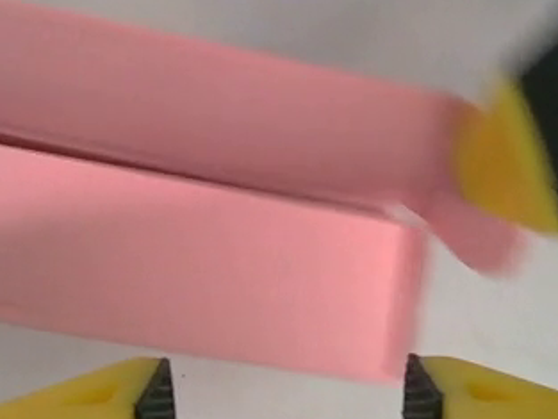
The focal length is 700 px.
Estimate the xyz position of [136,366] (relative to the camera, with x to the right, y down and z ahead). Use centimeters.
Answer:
(-1.8, 1.9, 9.0)

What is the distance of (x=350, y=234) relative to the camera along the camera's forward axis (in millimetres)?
171

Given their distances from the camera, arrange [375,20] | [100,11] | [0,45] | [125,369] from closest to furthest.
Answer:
[125,369] < [0,45] < [100,11] < [375,20]

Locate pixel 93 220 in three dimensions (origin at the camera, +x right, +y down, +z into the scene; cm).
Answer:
(-4.2, 0.2, 16.0)

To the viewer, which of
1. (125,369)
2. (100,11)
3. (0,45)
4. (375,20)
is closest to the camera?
(125,369)

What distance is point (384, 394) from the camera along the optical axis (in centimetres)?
27.1

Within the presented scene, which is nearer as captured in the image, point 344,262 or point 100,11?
point 344,262

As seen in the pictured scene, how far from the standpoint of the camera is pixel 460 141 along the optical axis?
16.4cm

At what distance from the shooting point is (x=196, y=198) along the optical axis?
16.4cm

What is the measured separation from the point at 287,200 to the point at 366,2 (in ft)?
0.722

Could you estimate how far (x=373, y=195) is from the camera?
0.172 meters

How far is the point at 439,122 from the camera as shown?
166mm

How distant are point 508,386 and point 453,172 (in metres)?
0.093

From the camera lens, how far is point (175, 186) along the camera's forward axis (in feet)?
0.533

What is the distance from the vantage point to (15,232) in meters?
0.157

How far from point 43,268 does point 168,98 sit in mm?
47

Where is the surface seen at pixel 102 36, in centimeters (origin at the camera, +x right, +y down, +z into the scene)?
(-3.9, -3.8, 15.2)

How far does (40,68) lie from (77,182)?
27mm

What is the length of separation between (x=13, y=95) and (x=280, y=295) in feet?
0.249

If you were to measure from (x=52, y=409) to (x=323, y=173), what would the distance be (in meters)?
0.100

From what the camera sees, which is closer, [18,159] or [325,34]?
[18,159]

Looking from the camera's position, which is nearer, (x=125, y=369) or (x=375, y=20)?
(x=125, y=369)

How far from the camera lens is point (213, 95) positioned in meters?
0.159
